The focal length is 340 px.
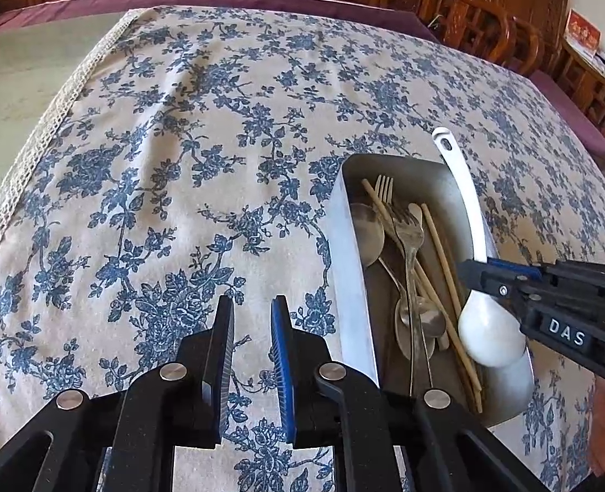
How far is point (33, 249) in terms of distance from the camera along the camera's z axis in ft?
0.687

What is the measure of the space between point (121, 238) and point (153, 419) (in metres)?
0.207

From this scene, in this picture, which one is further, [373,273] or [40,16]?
[40,16]

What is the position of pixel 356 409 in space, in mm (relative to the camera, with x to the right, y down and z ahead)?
(13, 36, 69)

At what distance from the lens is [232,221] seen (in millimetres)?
264

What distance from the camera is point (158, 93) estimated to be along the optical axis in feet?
1.112

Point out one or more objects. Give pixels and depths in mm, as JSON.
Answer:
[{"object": "blue floral tablecloth", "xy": [166, 200], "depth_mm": 263}, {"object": "worktop", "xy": [199, 156], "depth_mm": 298}, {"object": "metal spoon", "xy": [366, 228], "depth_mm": 264}]

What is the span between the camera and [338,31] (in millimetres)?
535

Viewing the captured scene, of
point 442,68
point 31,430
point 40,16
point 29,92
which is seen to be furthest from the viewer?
point 40,16

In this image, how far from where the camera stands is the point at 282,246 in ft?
0.861

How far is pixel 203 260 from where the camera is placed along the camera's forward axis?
0.241 metres

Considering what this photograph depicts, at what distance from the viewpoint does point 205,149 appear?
304 mm

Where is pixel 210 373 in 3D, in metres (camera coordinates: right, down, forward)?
(-0.023, 0.034, 0.082)

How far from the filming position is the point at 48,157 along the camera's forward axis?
0.259m

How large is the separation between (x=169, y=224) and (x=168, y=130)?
0.377 ft

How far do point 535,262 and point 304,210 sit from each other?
0.266m

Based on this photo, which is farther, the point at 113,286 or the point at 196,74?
the point at 196,74

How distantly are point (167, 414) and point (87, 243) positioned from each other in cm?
21.2
